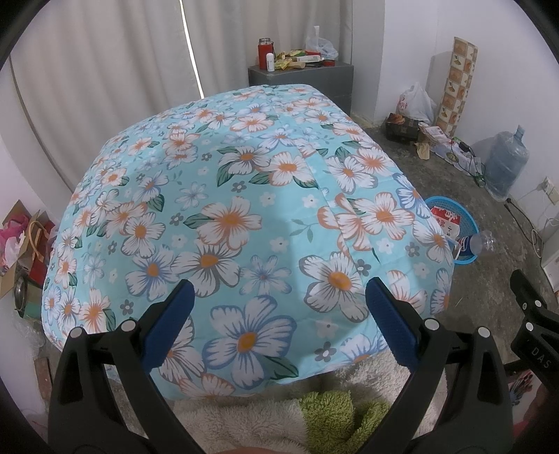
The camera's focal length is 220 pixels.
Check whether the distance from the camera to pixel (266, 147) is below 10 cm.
no
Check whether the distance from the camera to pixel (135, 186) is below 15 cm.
no
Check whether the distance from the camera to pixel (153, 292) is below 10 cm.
no
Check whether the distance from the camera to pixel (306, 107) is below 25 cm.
no
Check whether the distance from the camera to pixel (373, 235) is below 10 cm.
no
